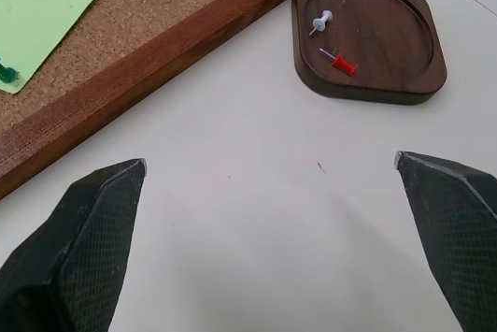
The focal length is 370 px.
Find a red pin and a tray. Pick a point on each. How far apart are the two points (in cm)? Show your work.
Red pin: at (340, 64), depth ≈ 20.2 cm
Tray: at (415, 73), depth ≈ 21.3 cm
Difference across the image ≈ 4.7 cm
Depth difference = 21.3 − 20.2 = 1.1 cm
Total distance = √(difference across the image² + depth difference²) = √(4.7² + 1.1²) = 4.8 cm
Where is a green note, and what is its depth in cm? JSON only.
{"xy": [17, 22], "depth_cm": 18.8}
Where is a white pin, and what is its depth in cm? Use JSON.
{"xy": [321, 21], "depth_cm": 21.4}
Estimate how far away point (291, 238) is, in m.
0.17
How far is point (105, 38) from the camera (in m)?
0.19
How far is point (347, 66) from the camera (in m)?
0.20
